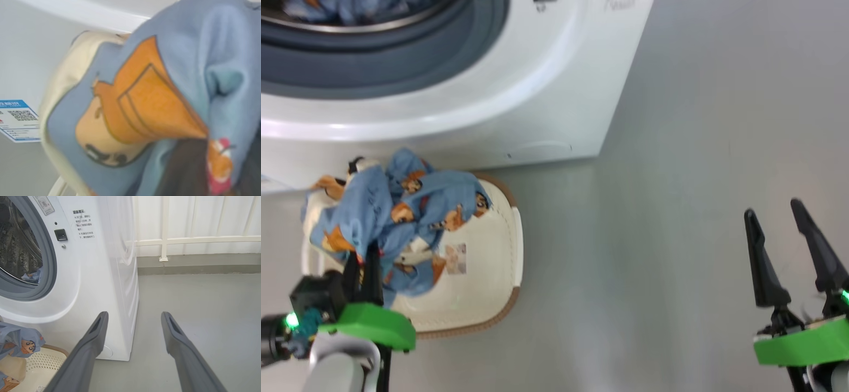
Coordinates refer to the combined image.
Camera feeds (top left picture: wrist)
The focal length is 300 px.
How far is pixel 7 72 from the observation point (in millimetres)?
334

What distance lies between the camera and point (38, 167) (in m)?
0.497

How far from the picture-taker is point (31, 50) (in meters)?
0.299

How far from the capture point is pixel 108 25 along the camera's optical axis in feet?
0.868

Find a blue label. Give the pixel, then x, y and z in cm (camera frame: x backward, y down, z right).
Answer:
(8, 119), at (-41.6, 2.1, -13.5)

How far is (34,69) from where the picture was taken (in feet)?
1.064

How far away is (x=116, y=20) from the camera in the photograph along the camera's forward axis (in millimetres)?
265

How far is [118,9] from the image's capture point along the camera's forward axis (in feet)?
0.864

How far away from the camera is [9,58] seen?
31.2 cm
